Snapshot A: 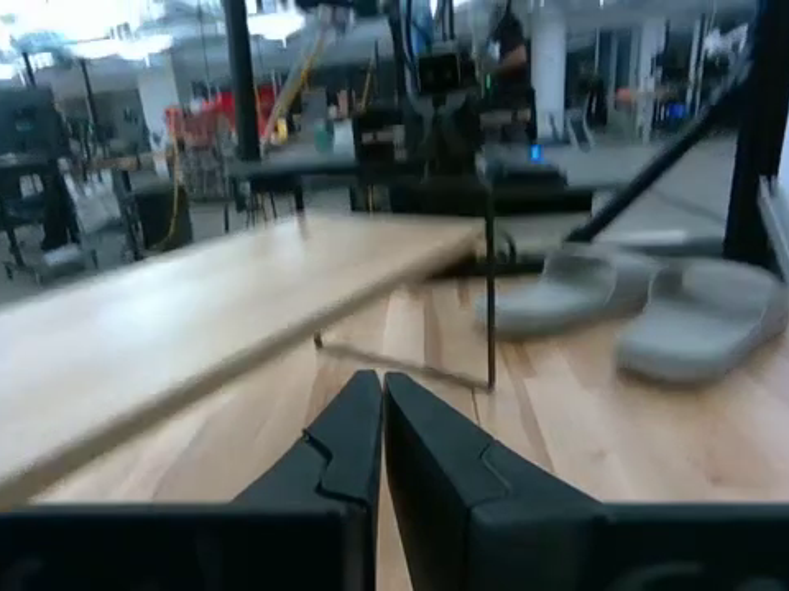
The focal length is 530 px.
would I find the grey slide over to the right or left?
Right
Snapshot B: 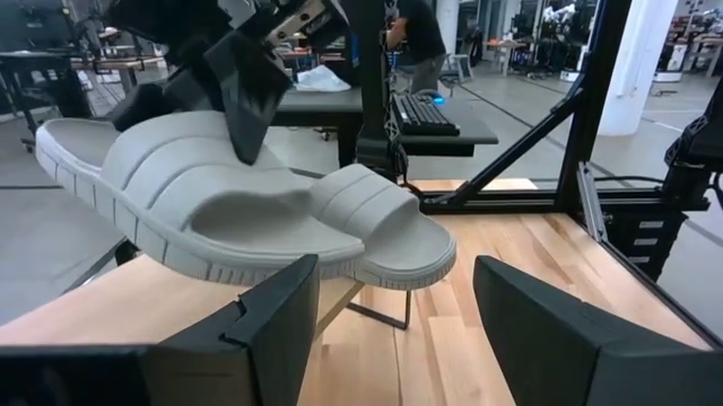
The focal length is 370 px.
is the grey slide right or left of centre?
Left
